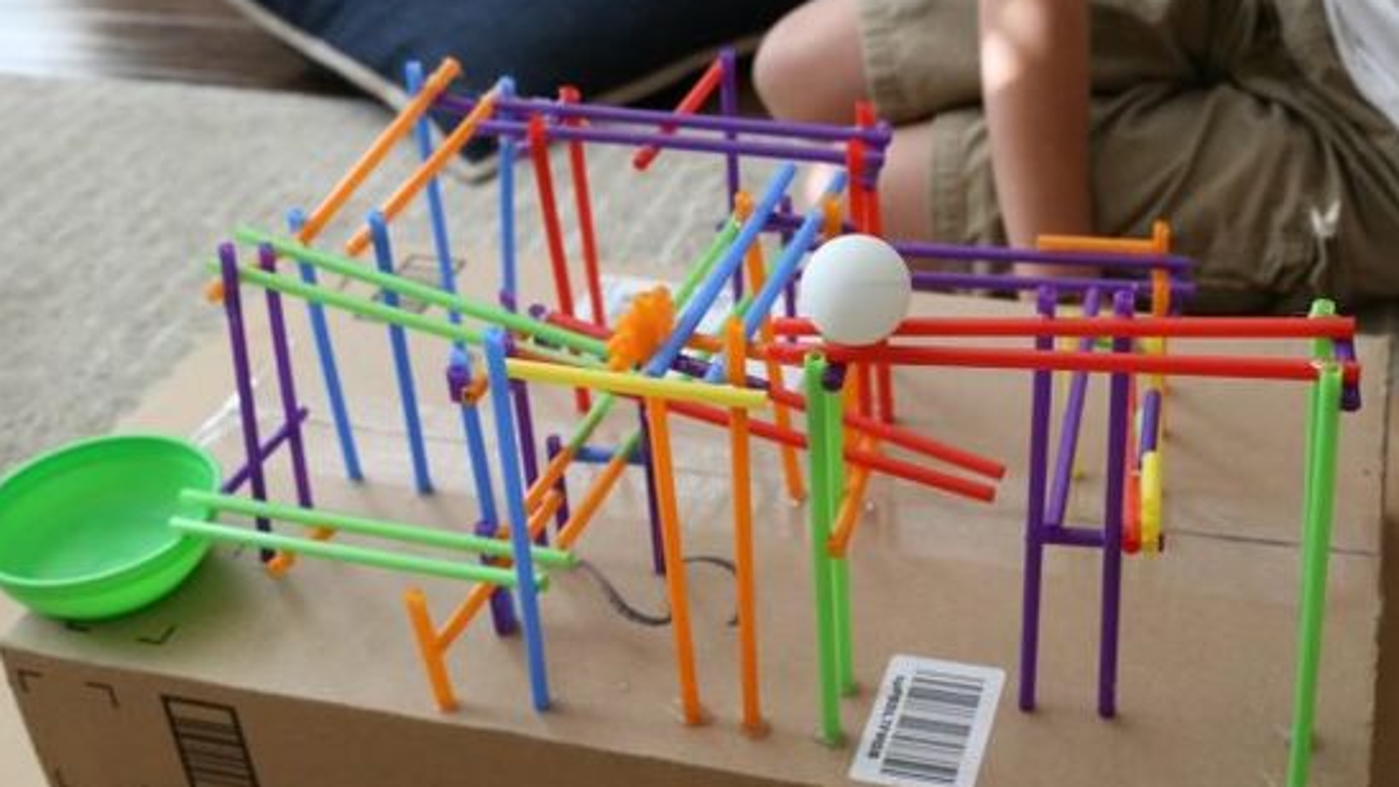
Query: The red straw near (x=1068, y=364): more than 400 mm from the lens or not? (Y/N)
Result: Y
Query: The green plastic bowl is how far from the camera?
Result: The depth is 1145 mm.
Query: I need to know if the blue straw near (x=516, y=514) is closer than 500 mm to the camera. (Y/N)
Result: N
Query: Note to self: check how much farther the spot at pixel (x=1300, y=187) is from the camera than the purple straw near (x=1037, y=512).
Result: It's 467 mm deeper.
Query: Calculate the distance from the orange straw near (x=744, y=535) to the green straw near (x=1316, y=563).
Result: About 197 mm.
